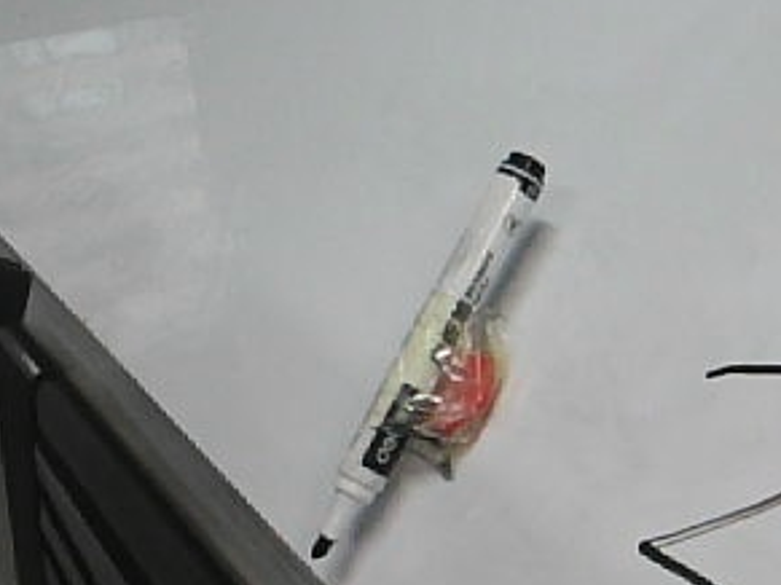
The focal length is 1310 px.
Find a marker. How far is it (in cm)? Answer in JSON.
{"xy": [403, 401], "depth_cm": 39.6}
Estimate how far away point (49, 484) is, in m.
0.664
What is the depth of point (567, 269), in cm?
41.5
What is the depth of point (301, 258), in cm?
50.1
